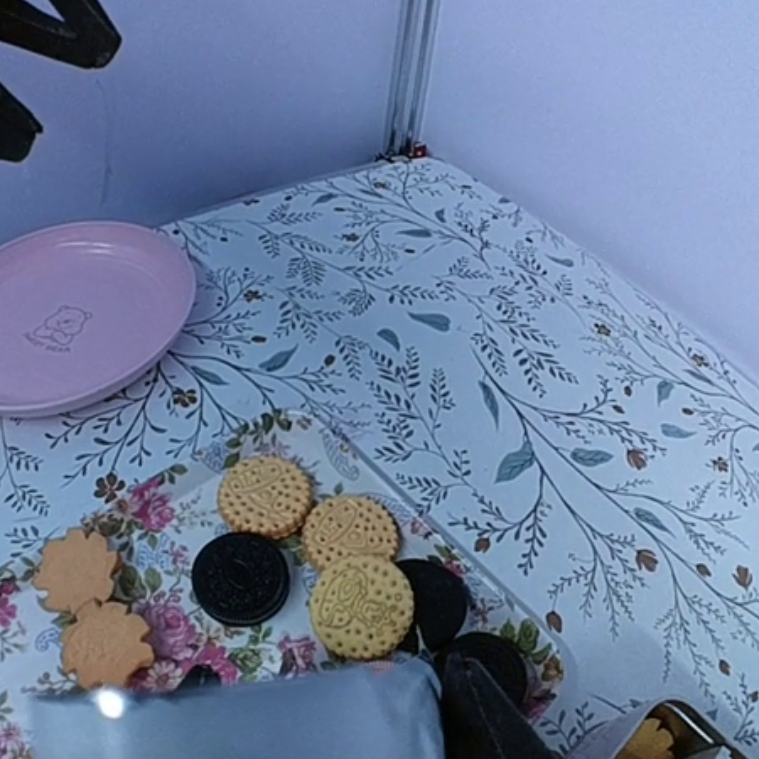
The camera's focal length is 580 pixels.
Suppose an object were set at the exact midpoint of the tan dotted cookie located at [361, 599] and the black cookie located at [242, 579]. Would it show up right of the tan dotted cookie located at [361, 599] in the image? Answer in JSON. Answer: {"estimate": "no"}
In image pixel coordinates, with x growing rightward, does the black cookie located at [242, 579] have a smaller x value than the tan dotted cookie located at [361, 599]? Answer in JSON. Answer: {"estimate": "yes"}
